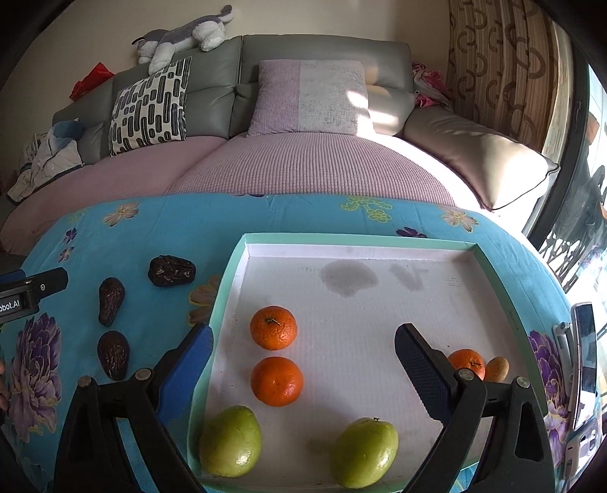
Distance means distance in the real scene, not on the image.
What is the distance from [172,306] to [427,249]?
0.951 feet

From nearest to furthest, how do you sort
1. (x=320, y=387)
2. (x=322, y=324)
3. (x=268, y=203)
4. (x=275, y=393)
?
(x=275, y=393), (x=320, y=387), (x=322, y=324), (x=268, y=203)

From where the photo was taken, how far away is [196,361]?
3.41 inches

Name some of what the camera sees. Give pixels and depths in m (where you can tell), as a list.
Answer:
- tray [357,240]: 0.243 m
- small brown fruit [498,369]

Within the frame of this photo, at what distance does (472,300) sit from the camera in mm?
211

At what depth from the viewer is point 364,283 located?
230 mm

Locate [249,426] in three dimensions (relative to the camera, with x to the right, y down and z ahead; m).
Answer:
(-0.031, 0.099, 0.111)

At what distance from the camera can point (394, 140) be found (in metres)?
0.640

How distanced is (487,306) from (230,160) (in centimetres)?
54.2

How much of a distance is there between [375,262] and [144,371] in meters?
0.237

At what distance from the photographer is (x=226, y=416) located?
114mm

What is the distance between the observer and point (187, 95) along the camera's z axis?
0.716 meters

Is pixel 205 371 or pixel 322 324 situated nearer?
pixel 205 371

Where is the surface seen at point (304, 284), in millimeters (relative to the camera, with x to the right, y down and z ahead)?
(2, 24, 228)

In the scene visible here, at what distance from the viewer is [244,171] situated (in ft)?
1.433

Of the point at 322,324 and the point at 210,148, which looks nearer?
the point at 322,324

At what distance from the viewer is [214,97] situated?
738 mm

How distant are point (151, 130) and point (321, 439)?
3.200 ft
